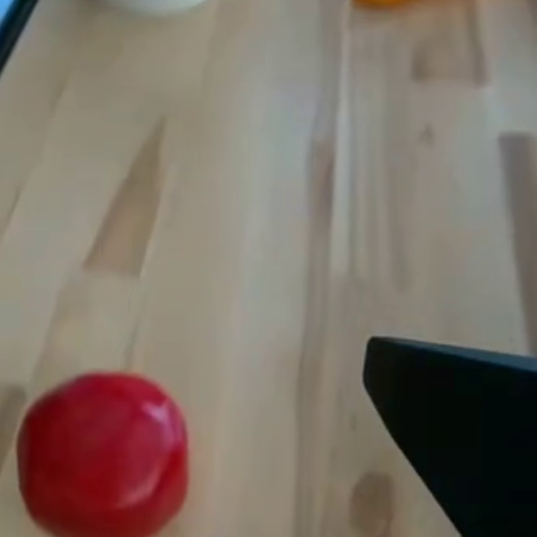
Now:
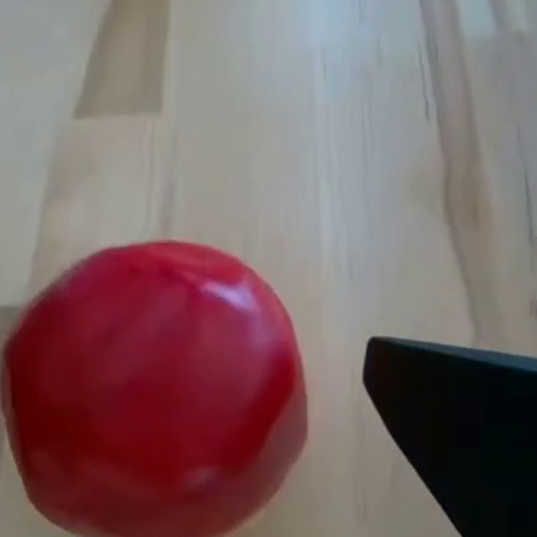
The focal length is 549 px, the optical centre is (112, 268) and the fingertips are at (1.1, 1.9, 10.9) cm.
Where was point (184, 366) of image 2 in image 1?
[125, 445]
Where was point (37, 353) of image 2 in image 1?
[45, 429]
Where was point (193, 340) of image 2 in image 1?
[131, 433]
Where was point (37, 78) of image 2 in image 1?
[62, 233]
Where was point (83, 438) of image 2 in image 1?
[65, 480]
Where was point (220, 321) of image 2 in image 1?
[147, 425]
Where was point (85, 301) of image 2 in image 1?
[75, 403]
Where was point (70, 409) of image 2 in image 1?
[60, 464]
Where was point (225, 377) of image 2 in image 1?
[145, 455]
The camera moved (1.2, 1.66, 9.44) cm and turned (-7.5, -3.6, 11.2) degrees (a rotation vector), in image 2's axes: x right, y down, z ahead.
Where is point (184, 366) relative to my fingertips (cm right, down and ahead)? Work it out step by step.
In image 1: (125, 445)
Lens distortion: small
With the camera's turn undone = (125, 445) rotated by (7.5, 3.6, -11.2) degrees = (185, 361)
Disparity in y = 361 - 366 = -5 px, too small to triangulate
Depth by eye ≈ 10.1 cm
Right of the camera = (x - centre x) × depth / focal length = (184 - 112) × 10.1 / 549 = 1.3 cm
Down from the camera = (y - centre y) × depth / focal length = (366 - 268) × 10.1 / 549 = 1.8 cm
Offset = (right, down, depth) - fingertips = (1.3, 1.8, 10.1) - (1.1, 1.9, 10.9) = (0.2, -0.1, -0.8) cm
Between the fingers? yes
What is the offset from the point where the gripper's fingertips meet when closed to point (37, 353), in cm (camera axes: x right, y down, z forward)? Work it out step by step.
In image 1: (45, 429)
Lens distortion: small
With the camera's turn undone = (45, 429) rotated by (7.5, 3.6, -11.2) degrees = (106, 360)
Disparity in x = 106 - 37 = 69 px
Pixels from centre = 106 - 112 = -6 px
Depth = (focal length × move right - pixels from centre × move ahead) / disparity = (549 × 1.2 - (-6) × 9.44) / 69 = (658.8 - (-56.64)) / 69 = 715.44 / 69 = 10.4 cm
Right of the camera = (x - centre x) × depth / focal length = (37 - 112) × 10.4 / 549 = -1.4 cm
Down from the camera = (y - centre y) × depth / focal length = (353 - 268) × 10.4 / 549 = 1.6 cm
Offset = (right, down, depth) - fingertips = (-1.4, 1.6, 10.4) - (1.1, 1.9, 10.9) = (-2.5, -0.3, -0.5) cm
Between the fingers? maybe
